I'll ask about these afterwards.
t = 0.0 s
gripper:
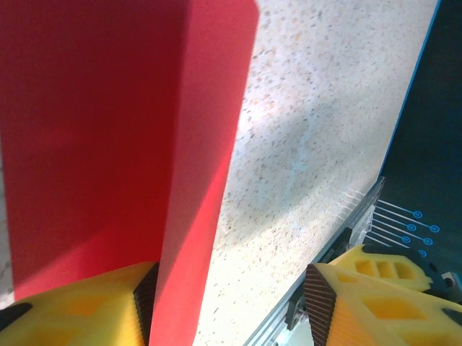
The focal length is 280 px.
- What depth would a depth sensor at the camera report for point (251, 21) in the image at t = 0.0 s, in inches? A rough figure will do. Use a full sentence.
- Seen from the camera, point (251, 21) in the image at t = 0.0 s lies at a depth of 5 in.
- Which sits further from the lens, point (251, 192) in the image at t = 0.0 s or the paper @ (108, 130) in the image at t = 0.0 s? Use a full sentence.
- Looking at the paper @ (108, 130) in the image at t = 0.0 s and point (251, 192) in the image at t = 0.0 s, the one further back is point (251, 192) in the image at t = 0.0 s.
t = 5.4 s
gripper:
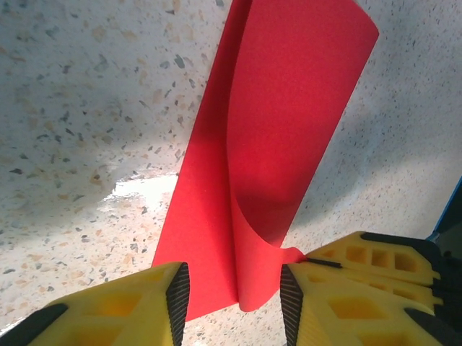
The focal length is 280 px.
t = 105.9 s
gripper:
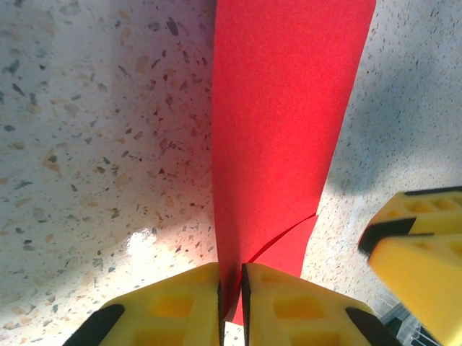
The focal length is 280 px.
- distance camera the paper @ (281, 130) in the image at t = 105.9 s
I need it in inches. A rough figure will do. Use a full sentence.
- The paper @ (281, 130) in the image at t = 105.9 s lies at roughly 5 in from the camera.
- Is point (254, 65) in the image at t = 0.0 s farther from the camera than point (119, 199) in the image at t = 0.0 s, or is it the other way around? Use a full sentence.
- From the camera's viewpoint, the farther of point (254, 65) in the image at t = 0.0 s and point (119, 199) in the image at t = 0.0 s is point (254, 65) in the image at t = 0.0 s.
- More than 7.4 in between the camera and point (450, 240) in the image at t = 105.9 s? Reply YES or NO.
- NO
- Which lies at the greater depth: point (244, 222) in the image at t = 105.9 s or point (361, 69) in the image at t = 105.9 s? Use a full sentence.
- Seen from the camera, of point (244, 222) in the image at t = 105.9 s and point (361, 69) in the image at t = 105.9 s the further one is point (361, 69) in the image at t = 105.9 s.
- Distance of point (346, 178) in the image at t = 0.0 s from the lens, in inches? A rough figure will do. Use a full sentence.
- The camera sees point (346, 178) in the image at t = 0.0 s at a depth of 15 in.
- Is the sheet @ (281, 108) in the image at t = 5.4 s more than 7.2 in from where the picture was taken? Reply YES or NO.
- NO
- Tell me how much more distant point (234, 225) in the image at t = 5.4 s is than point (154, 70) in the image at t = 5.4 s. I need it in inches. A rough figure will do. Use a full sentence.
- Point (234, 225) in the image at t = 5.4 s is farther from the camera than point (154, 70) in the image at t = 5.4 s by 2 in.
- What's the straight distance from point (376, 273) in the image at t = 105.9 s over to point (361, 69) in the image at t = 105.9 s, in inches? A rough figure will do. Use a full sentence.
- The direct distance between point (376, 273) in the image at t = 105.9 s and point (361, 69) in the image at t = 105.9 s works out to 4 in.
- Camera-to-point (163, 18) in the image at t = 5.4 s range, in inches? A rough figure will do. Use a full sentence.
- The distance between the lens and point (163, 18) in the image at t = 5.4 s is 4 in.
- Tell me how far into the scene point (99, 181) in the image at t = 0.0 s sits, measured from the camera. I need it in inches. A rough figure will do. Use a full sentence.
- The estimated depth of point (99, 181) in the image at t = 0.0 s from the camera is 4 in.
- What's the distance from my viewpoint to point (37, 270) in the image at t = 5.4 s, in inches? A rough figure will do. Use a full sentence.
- The distance from the camera to point (37, 270) in the image at t = 5.4 s is 4 in.
